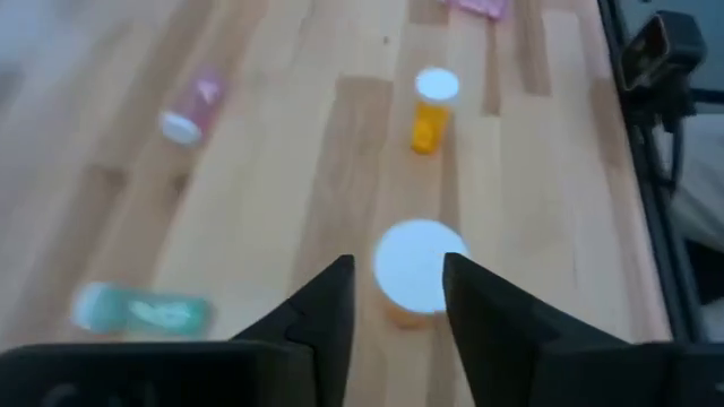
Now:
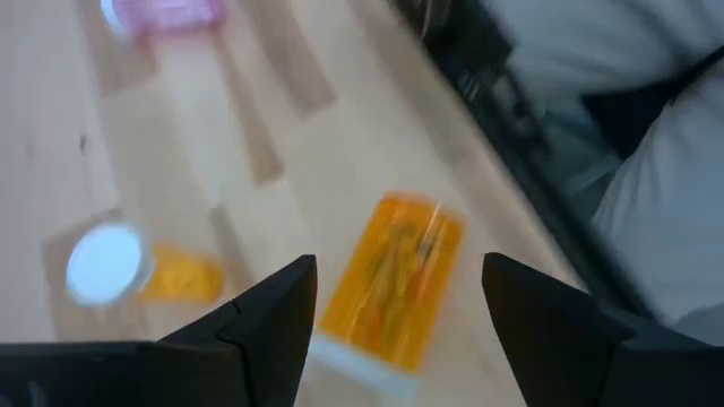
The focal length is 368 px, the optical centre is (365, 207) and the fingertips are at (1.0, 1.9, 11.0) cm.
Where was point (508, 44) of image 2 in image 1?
[688, 112]
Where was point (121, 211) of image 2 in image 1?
[393, 84]
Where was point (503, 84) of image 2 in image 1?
[667, 138]
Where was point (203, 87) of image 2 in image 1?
[470, 47]
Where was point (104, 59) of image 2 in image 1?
[417, 4]
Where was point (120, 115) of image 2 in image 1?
[414, 37]
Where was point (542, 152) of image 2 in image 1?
[669, 191]
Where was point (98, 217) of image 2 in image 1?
[378, 80]
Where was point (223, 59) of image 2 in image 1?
[489, 40]
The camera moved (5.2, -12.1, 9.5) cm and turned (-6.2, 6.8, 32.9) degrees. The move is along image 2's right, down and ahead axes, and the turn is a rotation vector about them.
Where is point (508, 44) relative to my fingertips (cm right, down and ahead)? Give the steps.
Match in image 1: (688, 112)
Lens distortion: small
Corrected for the turn = (688, 112) rotated by (6.2, -6.8, -32.9) degrees = (527, -68)
Parallax in y = -68 - 44 = -112 px
Pixels from centre = -68 - 207 = -275 px
Depth = (focal length * move down - pixels from centre * move ahead) / parallax = (368 * (-12.1) - (-275) * 9.5) / (-112) = (-4452.8 - (-2612.5)) / (-112) = -1840.3 / (-112) = 16.4 cm
Right of the camera = (x - centre x) * depth / focal length = (508 - 365) * 16.4 / 368 = 6.4 cm
Down from the camera = (y - centre y) * depth / focal length = (44 - 207) * 16.4 / 368 = -7.3 cm
From the fingertips = (right, down, depth) - fingertips = (6.4, -7.3, 16.4) - (1.0, 1.9, 11.0) = (5.4, -9.2, 5.4) cm
Between the fingers? no
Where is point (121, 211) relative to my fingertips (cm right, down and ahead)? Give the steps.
Match in image 1: (393, 84)
Lens distortion: small
Corrected for the turn = (393, 84) rotated by (6.2, -6.8, -32.9) degrees = (265, 56)
Parallax in y = 56 - 211 = -155 px
Pixels from centre = 56 - 207 = -151 px
Depth = (focal length * move down - pixels from centre * move ahead) / parallax = (368 * (-12.1) - (-151) * 9.5) / (-155) = (-4452.8 - (-1434.5)) / (-155) = -3018.3 / (-155) = 19.5 cm
Right of the camera: about -13.1 cm
Down from the camera: about 0.3 cm
From the fingertips = (right, down, depth) - fingertips = (-13.1, 0.3, 19.5) - (1.0, 1.9, 11.0) = (-14.1, -1.6, 8.5) cm
Between the fingers? no
